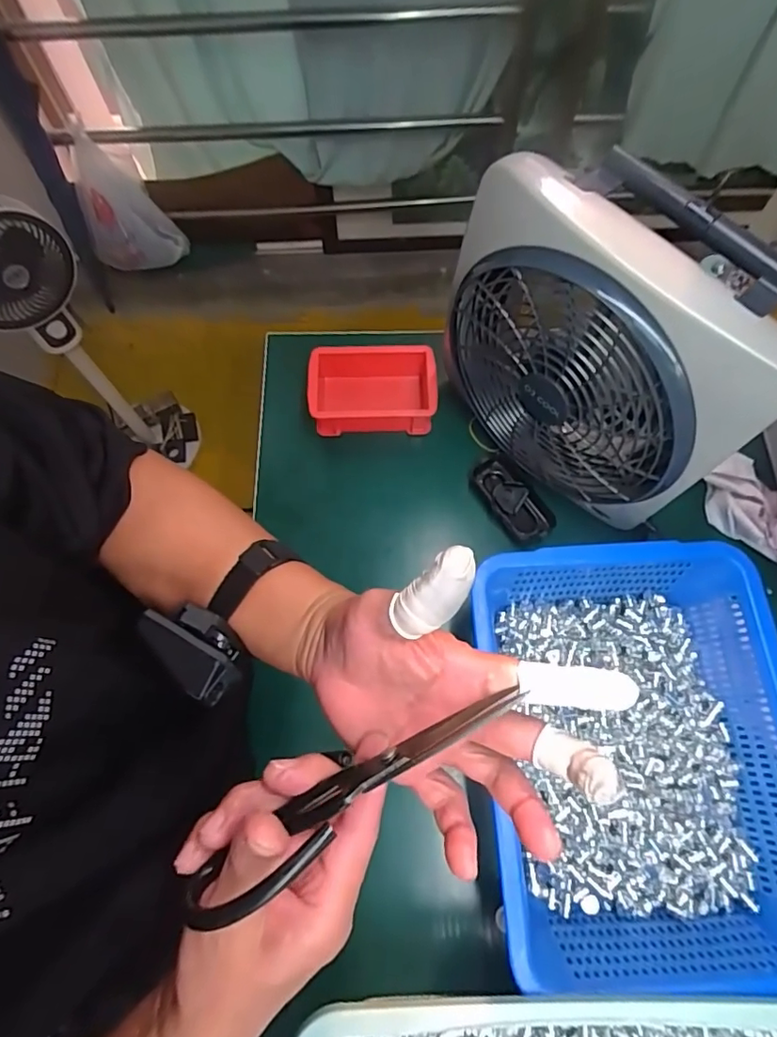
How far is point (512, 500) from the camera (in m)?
0.620
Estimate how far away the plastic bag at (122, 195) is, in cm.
139.4
